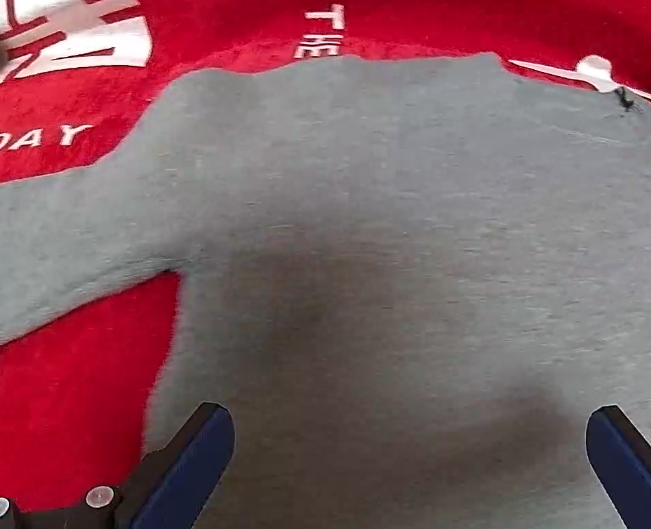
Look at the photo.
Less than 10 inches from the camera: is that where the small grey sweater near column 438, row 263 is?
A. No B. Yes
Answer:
B
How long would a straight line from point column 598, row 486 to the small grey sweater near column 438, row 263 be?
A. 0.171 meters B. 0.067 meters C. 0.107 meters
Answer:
C
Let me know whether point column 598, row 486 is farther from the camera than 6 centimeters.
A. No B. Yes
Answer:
B
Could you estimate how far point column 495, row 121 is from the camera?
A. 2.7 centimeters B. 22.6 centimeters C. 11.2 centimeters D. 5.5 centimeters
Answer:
B
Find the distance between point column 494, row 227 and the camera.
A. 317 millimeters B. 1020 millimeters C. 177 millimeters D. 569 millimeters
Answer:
C
